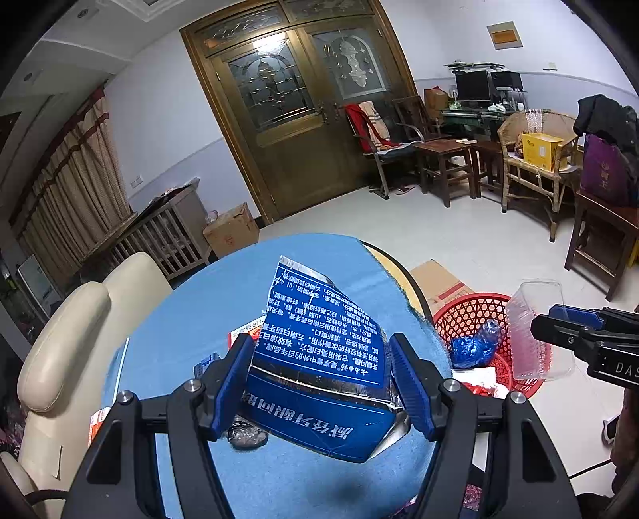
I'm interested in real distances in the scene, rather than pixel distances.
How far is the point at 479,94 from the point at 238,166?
2.611m

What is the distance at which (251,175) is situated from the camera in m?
2.412

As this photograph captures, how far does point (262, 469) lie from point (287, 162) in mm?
2667

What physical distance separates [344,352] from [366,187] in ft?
9.215

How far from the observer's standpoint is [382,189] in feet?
7.215

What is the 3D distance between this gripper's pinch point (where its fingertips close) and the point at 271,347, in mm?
41

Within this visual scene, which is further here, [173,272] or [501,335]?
[173,272]

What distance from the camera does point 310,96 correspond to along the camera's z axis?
208.8 centimetres

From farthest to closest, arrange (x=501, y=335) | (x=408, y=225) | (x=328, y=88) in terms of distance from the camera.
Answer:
1. (x=328, y=88)
2. (x=408, y=225)
3. (x=501, y=335)

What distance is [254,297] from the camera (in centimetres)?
56.7

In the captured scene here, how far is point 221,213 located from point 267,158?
795 millimetres

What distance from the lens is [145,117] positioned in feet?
5.777

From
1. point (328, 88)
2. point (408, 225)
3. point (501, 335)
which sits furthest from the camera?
point (328, 88)

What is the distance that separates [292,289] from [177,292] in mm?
810

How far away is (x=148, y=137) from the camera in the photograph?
6.219ft

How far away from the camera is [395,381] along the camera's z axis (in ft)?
0.302

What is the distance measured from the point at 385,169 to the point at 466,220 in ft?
4.195

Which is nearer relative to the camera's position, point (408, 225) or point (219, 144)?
point (408, 225)

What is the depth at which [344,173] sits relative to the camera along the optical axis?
2.620m

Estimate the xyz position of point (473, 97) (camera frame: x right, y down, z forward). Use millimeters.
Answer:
(1543, -1757, 1596)

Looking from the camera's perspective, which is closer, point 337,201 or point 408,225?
point 408,225

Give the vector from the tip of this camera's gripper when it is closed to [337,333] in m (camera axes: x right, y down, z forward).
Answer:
(0.008, -0.009, -0.030)

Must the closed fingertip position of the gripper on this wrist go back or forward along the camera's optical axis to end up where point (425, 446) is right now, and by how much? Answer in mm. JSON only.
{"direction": "forward", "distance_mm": 87}

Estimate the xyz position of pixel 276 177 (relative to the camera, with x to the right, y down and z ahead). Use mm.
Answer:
(-459, -1051, 2526)

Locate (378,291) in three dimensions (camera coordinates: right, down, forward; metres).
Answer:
(0.109, 0.034, 0.439)

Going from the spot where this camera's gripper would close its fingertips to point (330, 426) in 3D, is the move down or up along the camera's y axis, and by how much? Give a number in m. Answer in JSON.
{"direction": "down", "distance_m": 0.026}

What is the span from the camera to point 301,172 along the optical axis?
2.545 meters
